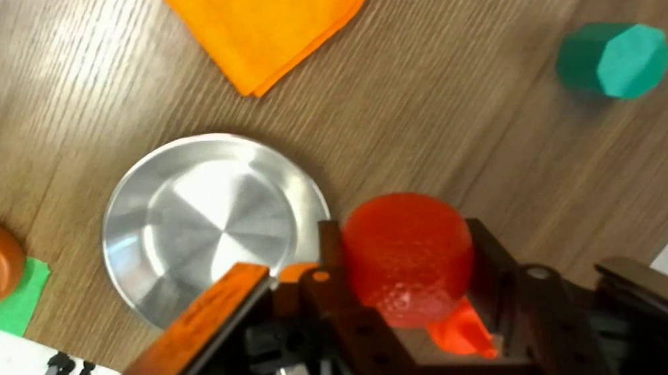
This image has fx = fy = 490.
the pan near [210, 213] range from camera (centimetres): 30.7
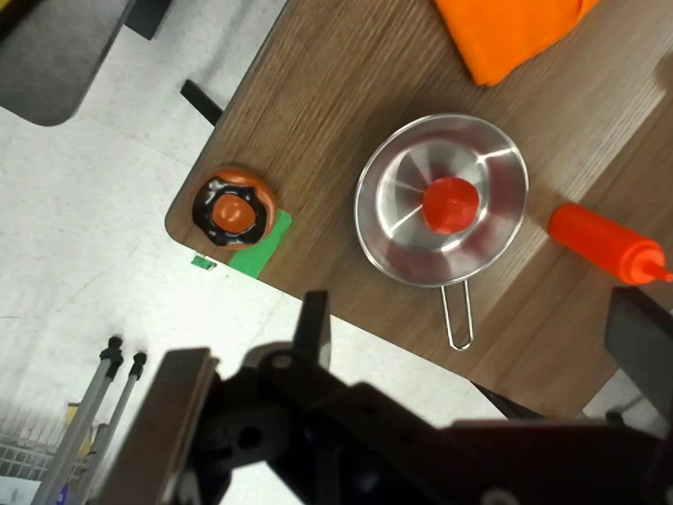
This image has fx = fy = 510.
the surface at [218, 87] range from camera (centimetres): 100.5
